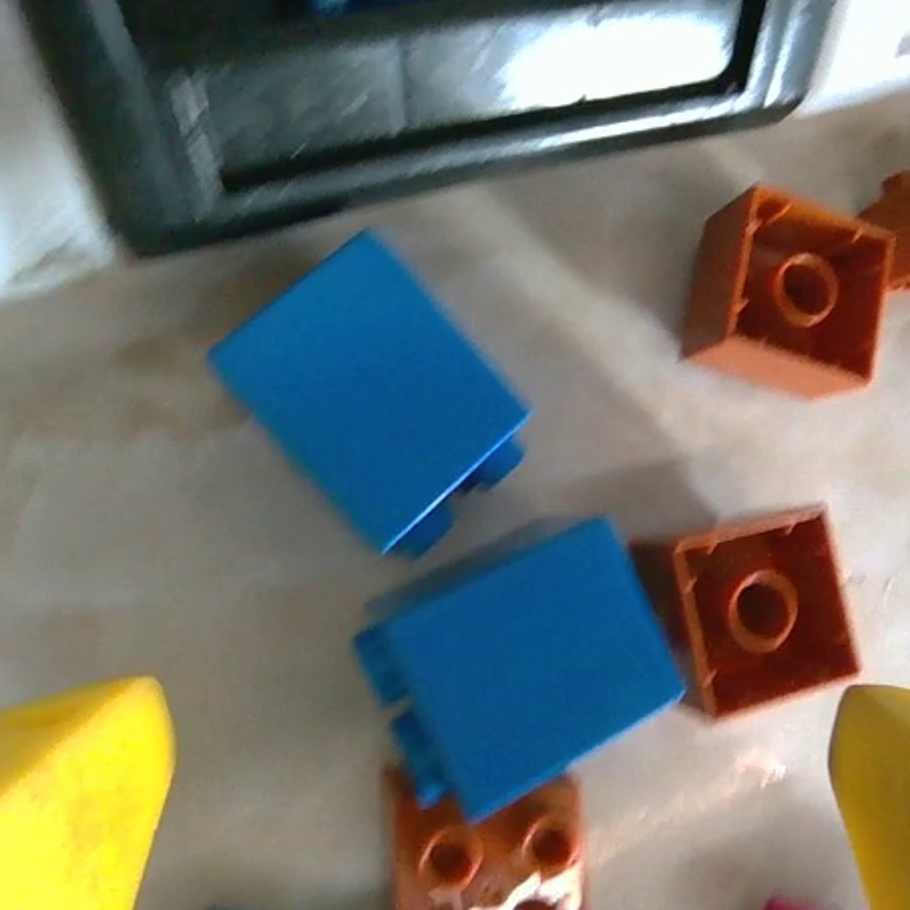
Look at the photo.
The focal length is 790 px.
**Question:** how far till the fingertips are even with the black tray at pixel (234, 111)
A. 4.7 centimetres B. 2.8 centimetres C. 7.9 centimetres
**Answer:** A

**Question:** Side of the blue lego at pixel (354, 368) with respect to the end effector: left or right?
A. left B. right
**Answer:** A

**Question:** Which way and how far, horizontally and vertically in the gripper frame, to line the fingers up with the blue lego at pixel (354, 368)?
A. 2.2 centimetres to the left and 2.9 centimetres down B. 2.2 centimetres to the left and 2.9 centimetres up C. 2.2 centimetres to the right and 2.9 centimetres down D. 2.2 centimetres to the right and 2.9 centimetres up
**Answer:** B

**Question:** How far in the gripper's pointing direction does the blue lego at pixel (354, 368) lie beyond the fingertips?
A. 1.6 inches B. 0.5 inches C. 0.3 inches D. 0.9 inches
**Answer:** A

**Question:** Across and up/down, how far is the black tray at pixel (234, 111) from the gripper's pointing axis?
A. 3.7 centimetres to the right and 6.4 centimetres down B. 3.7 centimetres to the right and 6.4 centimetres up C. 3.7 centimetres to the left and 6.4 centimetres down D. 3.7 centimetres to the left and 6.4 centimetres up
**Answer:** D

